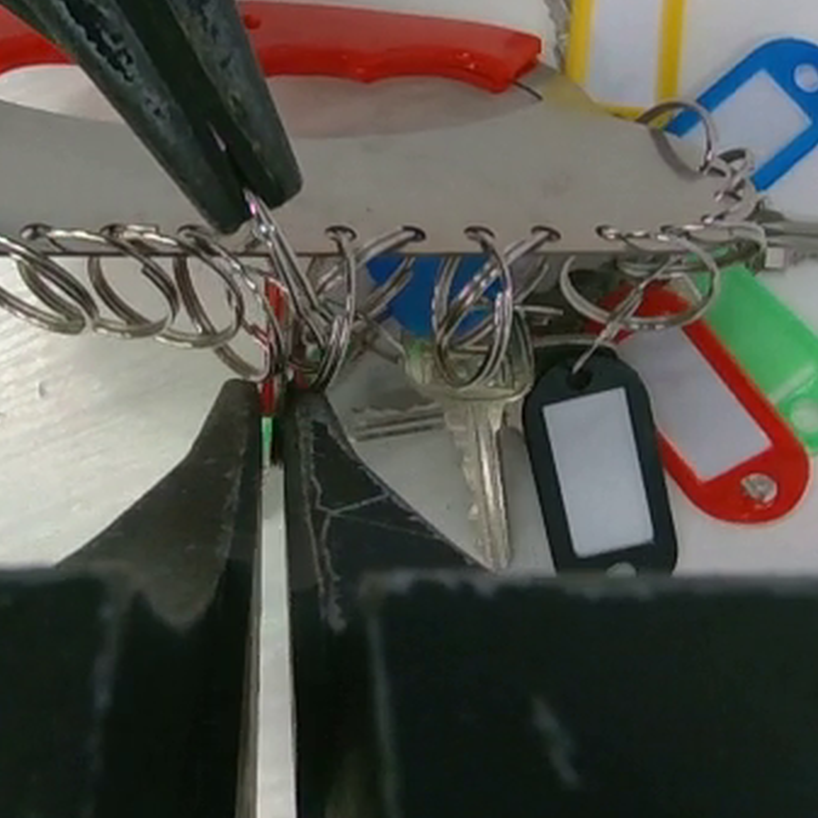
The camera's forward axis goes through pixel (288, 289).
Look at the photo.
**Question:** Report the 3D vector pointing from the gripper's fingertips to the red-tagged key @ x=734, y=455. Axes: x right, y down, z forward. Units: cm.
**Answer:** (8.4, 1.4, 2.5)

